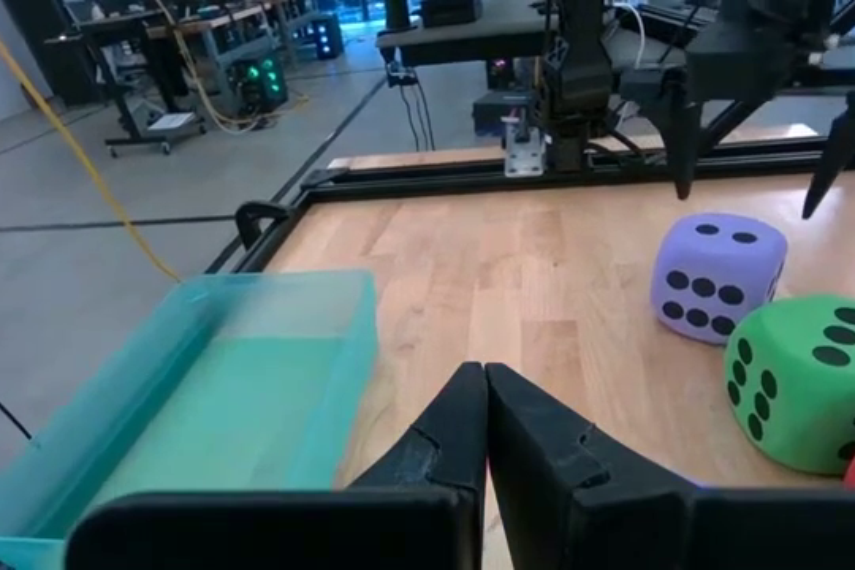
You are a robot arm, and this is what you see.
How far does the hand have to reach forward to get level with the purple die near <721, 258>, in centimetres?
About 25.1 centimetres, forward only.

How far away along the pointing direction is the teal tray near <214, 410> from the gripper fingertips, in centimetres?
It's 25.6 centimetres.

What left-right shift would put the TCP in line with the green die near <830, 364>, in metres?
Roughly 0.200 metres to the right.

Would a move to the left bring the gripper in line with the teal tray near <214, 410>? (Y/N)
Y

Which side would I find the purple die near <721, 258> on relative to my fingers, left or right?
It's right for the purple die near <721, 258>.

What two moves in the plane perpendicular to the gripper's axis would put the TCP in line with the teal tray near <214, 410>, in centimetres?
To center the teal tray near <214, 410> on the tool axis, the gripper moves 18.9 centimetres to the left and 17.6 centimetres down.

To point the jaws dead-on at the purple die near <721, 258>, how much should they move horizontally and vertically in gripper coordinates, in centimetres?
Shift 19.1 centimetres to the right and 4.7 centimetres down.

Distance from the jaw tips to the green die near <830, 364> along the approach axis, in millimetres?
The green die near <830, 364>: 145 millimetres.

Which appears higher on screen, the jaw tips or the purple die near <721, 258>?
The purple die near <721, 258> is higher in the camera image.

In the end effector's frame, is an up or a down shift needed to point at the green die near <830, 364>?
To aim directly at the green die near <830, 364>, the end effector must shift, in its own frame, down.

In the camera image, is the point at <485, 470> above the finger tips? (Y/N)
N.

